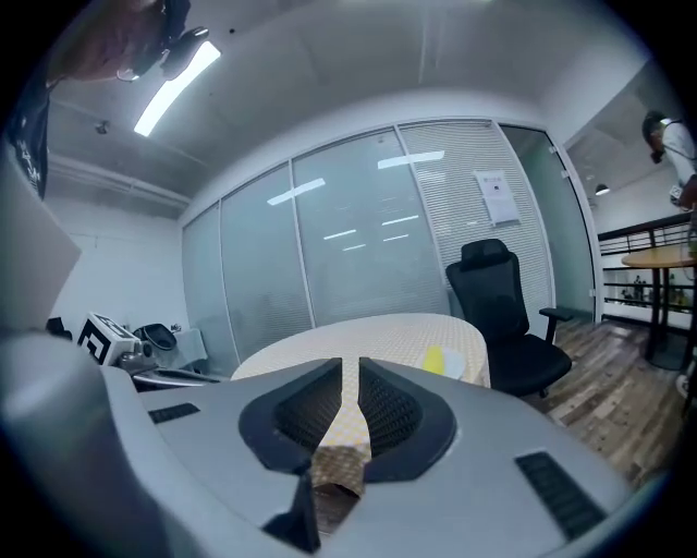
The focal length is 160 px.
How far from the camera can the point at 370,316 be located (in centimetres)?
114.3

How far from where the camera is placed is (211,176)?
1710 mm

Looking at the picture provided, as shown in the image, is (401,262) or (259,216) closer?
(401,262)

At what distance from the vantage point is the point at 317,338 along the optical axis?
33.83 inches

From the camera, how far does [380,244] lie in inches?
48.26

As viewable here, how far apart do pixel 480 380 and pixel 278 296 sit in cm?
148.1

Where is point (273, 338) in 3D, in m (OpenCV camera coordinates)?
(-0.711, 0.574, 1.438)

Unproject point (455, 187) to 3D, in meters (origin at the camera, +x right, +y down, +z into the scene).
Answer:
(0.859, -0.724, 1.083)

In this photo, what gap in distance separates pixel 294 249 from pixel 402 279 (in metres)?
0.932

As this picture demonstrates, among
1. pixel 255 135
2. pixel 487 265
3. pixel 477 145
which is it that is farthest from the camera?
pixel 255 135

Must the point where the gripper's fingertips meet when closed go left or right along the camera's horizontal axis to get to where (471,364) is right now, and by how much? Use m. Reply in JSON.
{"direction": "right", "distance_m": 0.302}

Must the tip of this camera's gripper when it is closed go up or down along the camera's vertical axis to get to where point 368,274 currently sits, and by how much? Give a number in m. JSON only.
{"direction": "up", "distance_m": 0.085}

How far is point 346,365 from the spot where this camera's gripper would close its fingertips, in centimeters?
43.4

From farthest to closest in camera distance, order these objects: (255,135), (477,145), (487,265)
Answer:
1. (255,135)
2. (477,145)
3. (487,265)

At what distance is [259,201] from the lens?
1.488m

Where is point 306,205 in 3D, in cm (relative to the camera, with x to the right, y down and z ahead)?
(-37.3, -64.8, 136.8)

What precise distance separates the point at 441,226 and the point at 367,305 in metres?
0.835

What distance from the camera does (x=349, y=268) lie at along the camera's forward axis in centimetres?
128.1

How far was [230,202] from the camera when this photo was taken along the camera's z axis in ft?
5.240

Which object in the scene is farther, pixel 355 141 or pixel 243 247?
pixel 243 247

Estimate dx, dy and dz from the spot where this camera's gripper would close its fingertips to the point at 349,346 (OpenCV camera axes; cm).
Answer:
(0.9, 22.9, 54.7)

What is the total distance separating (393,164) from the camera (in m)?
1.196

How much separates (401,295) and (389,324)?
0.396 metres

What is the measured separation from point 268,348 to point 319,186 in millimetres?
1318

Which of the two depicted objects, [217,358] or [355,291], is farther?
[217,358]

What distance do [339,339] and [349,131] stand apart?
180.5 cm

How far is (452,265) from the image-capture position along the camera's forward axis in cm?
100.0
